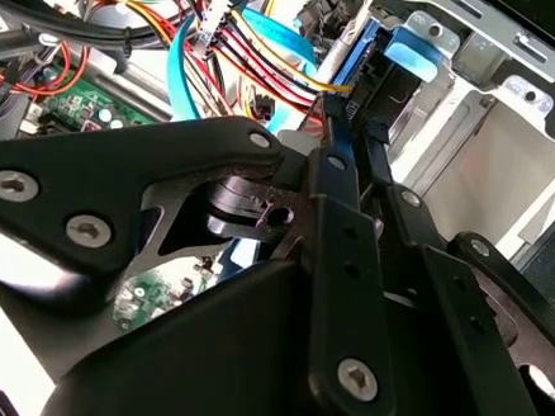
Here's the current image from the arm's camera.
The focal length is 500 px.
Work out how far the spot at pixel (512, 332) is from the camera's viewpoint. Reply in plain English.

Measured from the camera, the spot at pixel (512, 332) is 10.6 centimetres away.

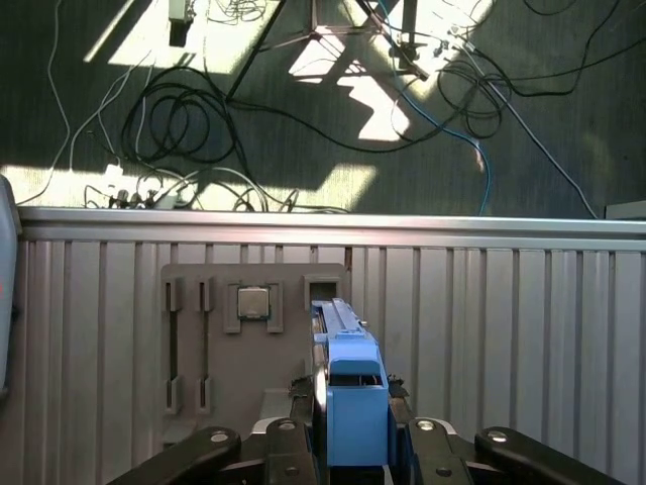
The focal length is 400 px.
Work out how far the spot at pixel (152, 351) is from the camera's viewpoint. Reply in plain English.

Measured from the camera, the spot at pixel (152, 351) is 44.9 centimetres away.

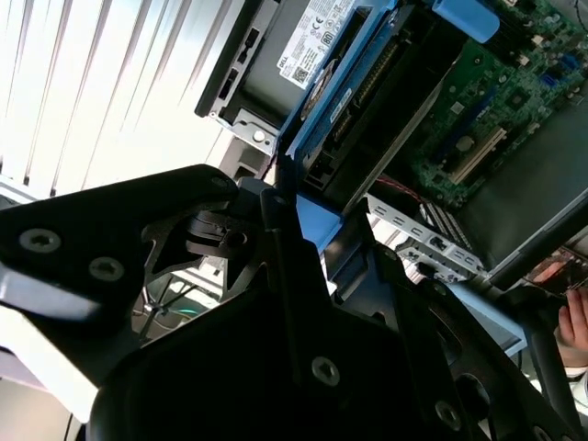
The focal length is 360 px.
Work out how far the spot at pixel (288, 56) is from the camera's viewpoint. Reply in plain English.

Measured from the camera, the spot at pixel (288, 56) is 28.6 centimetres away.

